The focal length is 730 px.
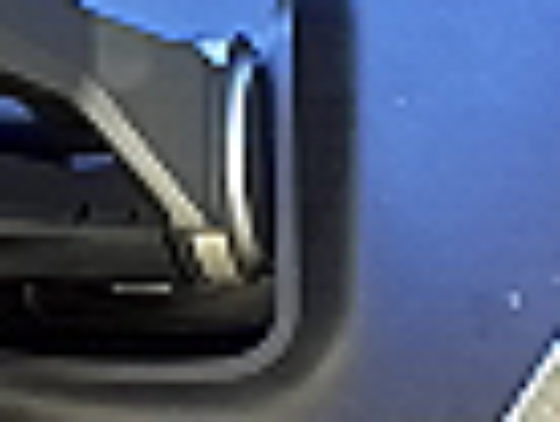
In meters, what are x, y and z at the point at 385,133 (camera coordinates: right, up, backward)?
(0.053, 0.039, -0.383)

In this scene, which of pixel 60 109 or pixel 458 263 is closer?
pixel 60 109

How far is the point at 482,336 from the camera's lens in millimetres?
363

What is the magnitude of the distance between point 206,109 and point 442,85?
13.7 cm

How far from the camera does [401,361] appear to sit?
0.37 meters

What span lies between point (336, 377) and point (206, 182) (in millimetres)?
129

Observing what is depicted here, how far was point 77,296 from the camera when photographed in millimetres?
393

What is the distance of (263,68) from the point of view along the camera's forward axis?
1.153ft

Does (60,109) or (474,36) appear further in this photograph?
(474,36)

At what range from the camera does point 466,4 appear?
39.0 cm

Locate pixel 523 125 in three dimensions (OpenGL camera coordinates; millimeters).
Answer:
(119, 41, -376)

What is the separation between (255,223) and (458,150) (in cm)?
11.5

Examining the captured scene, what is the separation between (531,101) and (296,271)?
144mm

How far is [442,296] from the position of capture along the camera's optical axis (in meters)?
0.37

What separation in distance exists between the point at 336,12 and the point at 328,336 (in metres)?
0.17

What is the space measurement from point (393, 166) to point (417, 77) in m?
0.05

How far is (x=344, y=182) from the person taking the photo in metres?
0.38

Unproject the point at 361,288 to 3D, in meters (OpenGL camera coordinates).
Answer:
(0.040, -0.039, -0.372)

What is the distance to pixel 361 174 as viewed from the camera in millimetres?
381

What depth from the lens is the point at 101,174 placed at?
0.885 feet

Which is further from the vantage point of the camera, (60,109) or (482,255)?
(482,255)
